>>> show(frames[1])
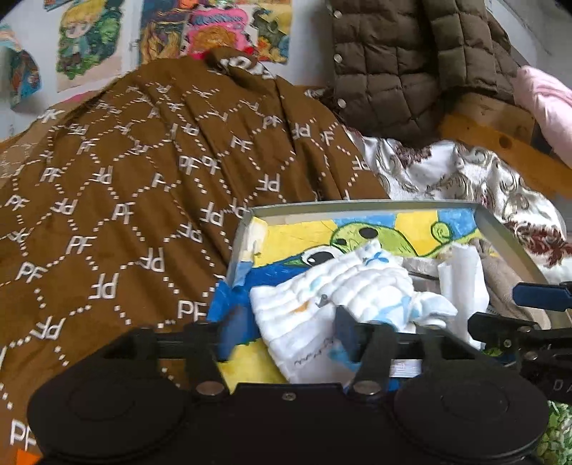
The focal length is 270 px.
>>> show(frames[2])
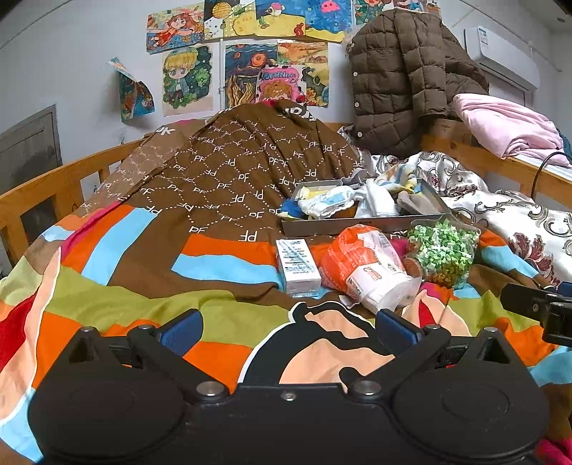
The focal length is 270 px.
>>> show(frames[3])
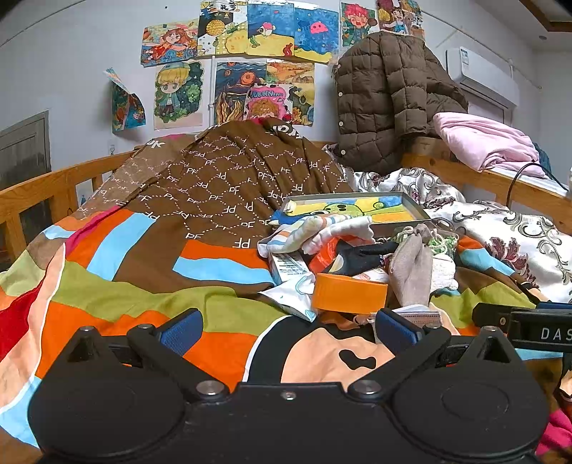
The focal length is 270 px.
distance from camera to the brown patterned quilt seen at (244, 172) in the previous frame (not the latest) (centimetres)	71.7
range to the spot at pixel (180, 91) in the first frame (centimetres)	39.8
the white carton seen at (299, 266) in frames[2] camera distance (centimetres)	41.0
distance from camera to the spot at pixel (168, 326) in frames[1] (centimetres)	21.9
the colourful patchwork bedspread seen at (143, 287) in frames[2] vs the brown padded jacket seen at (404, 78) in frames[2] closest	colourful patchwork bedspread
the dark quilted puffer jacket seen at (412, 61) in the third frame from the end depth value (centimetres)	49.2
